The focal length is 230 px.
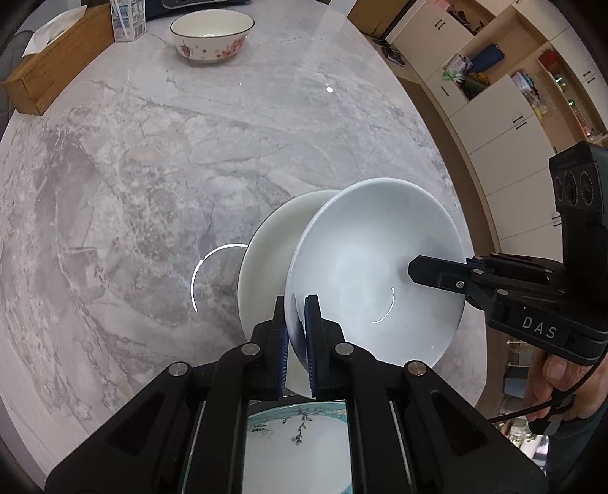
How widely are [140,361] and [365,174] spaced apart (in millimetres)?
331

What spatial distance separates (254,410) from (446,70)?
308.1 cm

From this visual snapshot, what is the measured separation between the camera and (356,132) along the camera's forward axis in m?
0.304

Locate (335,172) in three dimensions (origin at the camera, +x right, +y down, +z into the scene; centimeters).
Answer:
(4.6, -8.8, 27.6)

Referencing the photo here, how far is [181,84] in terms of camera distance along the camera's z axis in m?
0.242

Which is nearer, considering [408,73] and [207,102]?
[207,102]

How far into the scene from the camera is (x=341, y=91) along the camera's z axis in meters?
0.325

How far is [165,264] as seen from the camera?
196 mm

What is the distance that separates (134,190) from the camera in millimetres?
199

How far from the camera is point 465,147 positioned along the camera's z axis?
187.7 centimetres

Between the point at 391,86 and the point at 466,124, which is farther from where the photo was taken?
the point at 466,124

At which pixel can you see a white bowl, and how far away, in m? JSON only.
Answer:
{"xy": [376, 266], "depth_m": 0.164}

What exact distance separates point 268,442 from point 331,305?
151 millimetres

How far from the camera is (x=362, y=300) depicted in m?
0.162

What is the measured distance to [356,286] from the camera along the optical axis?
16.1 centimetres

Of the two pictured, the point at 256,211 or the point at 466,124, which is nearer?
the point at 256,211

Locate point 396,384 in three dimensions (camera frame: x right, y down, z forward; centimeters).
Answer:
(3.3, 4.7, 6.3)

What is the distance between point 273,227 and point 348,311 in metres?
0.082
